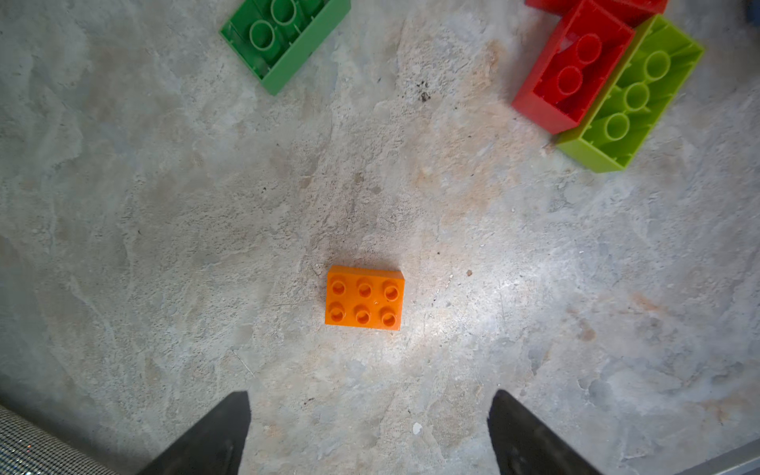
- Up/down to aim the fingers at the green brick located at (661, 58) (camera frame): up
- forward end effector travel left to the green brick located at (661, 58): 105 millimeters
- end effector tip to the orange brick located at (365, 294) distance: 70 millimeters
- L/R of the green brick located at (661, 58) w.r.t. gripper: right
